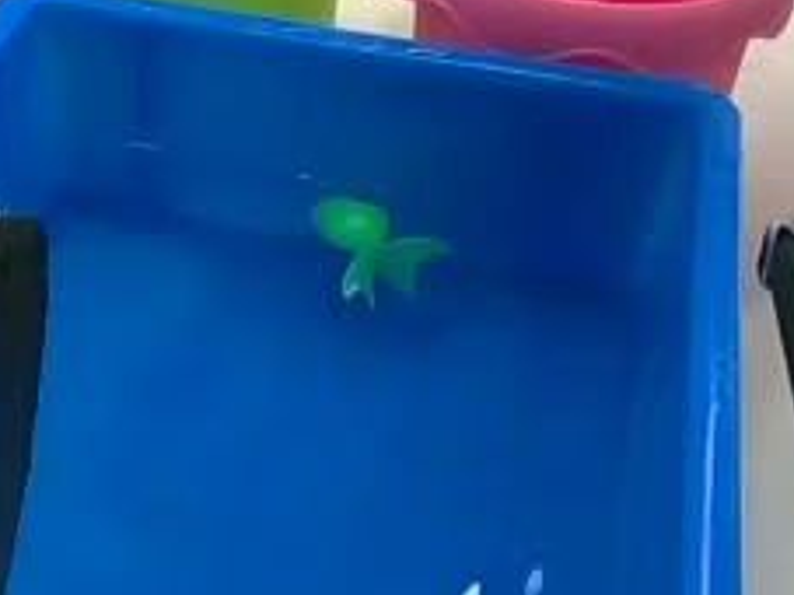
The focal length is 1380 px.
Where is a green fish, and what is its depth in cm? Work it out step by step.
Position in the image: (355, 229)
Edges: (316, 228), (415, 280)
Size in pixels = sqrt((415 - 316)**2 + (280 - 228)**2) = 112 px
Actual size ~ 3.1 cm
Depth = focal length * actual size / size in pixels = 1380 * 3.1 / 112 = 38.2 cm
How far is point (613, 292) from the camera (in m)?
0.375
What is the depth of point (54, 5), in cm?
37.4
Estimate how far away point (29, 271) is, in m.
0.090
